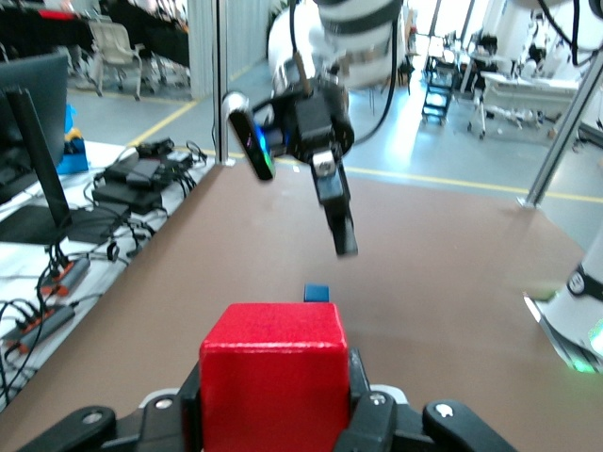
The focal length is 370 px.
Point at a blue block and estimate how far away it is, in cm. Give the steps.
Pixel: (315, 294)
Endpoints: (304, 293), (329, 293)
Size in the image = 329 - 304 = 25 px
Physical size ≈ 5.2 cm
Distance = focal length × physical size / size in the image = 370 × 5.2 / 25 = 77.0 cm
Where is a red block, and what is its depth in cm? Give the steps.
Pixel: (273, 358)
Endpoints: (201, 377), (348, 377)
Size in the image = 348 - 201 = 147 px
Physical size ≈ 4.8 cm
Distance = focal length × physical size / size in the image = 370 × 4.8 / 147 = 12.1 cm
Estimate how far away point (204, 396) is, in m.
0.119
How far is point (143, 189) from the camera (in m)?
1.098
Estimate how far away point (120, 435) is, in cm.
10.8
